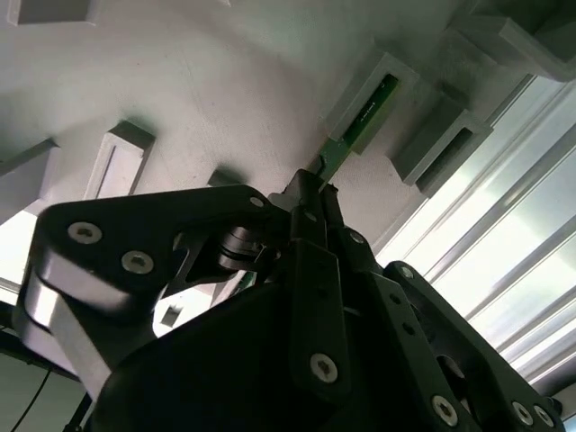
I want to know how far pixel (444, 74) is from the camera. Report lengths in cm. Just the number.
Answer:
14.5
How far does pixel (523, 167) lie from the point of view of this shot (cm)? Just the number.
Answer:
16.9
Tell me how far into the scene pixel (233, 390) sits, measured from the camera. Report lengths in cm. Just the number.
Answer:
6.1
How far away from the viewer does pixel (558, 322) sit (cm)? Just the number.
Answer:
21.9
